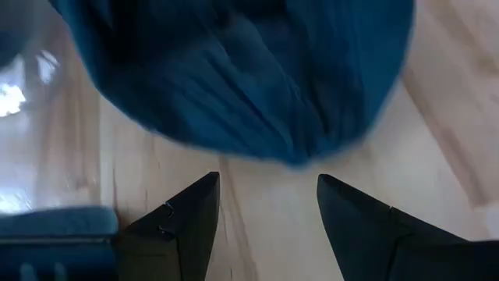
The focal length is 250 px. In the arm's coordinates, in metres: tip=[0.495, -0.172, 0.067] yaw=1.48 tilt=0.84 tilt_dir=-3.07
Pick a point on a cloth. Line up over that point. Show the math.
Cloth: at (276, 97)
Where the gripper would land: (282, 210)
Gap right in the picture: about 0.002 m
Gap up in the picture: about 0.054 m
Picture right, in the arm's axes = (cos(yaw), sin(yaw)) = (cos(1.48), sin(1.48)) = (0.091, 0.996)
Picture up, in the arm's axes = (-sin(yaw), cos(yaw)) = (-0.996, 0.091)
Move = gap right * picture right + gap up * picture up = 0.002 * (0.091, 0.996) + 0.054 * (-0.996, 0.091) = (-0.054, 0.007) m
Target = tip + move = (0.495, -0.172) + (-0.054, 0.007) = (0.441, -0.165) m
Distance to move = sqrt((-0.054)^2 + 0.007^2) = 0.054 m
Lined up already (within 0.02 m)? 0.054 >= 0.02, so no
